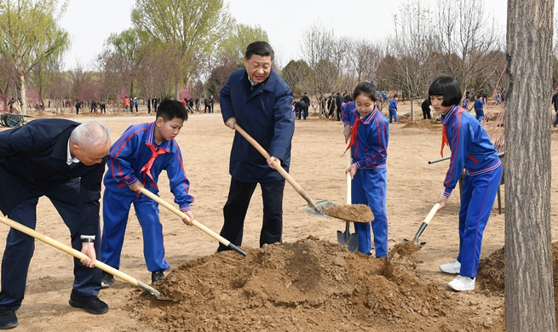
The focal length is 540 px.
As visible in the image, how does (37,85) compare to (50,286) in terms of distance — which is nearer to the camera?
(50,286)

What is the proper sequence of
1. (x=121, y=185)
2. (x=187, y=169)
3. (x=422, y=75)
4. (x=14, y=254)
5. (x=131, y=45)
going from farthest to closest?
(x=131, y=45), (x=422, y=75), (x=187, y=169), (x=121, y=185), (x=14, y=254)

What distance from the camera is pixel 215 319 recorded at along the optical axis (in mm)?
3590

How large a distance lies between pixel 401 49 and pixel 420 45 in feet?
4.95

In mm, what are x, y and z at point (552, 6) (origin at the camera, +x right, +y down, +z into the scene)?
(1231, -719, 2438)

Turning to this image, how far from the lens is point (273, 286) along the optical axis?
3.82 metres

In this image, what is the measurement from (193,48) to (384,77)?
21.4 m

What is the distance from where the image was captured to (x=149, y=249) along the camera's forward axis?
444 cm

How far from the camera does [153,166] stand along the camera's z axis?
4.51m

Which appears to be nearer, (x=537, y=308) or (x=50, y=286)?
(x=537, y=308)

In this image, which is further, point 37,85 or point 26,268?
point 37,85

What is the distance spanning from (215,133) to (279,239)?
53.1 feet

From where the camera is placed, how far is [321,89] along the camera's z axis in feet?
100

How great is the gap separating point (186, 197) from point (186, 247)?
139cm

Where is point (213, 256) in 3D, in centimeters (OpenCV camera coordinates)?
(-56, 77, 459)

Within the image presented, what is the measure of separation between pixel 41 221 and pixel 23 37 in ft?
89.4

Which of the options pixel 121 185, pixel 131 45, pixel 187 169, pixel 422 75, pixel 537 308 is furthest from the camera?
pixel 131 45

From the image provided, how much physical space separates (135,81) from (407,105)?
2362 cm

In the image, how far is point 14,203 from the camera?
376cm

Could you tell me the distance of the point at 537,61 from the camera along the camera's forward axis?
2.46m

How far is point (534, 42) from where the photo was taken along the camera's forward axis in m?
2.45

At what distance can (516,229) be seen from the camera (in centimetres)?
260

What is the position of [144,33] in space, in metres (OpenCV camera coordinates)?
(-12.34, -12.15, 49.66)
